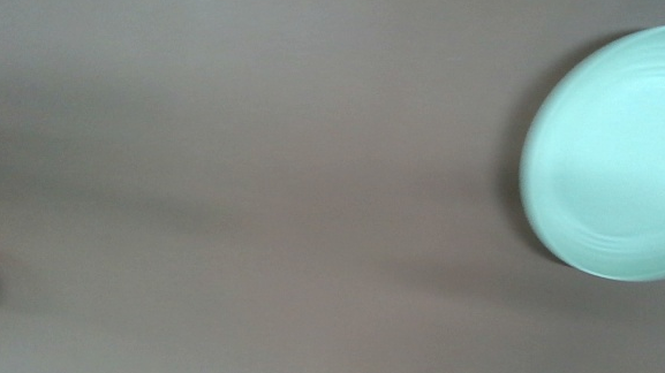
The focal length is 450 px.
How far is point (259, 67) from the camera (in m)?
0.408
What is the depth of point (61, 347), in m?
0.544
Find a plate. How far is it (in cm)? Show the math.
Position in the image: (627, 159)
Edge pixels: (625, 37), (625, 280)
Span in pixels = 280 - 37 = 243 px
Actual span ≈ 22.0 cm
Distance = focal length · actual span / span in pixels = 450 · 22.0 / 243 = 40.7 cm
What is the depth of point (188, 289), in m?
0.501
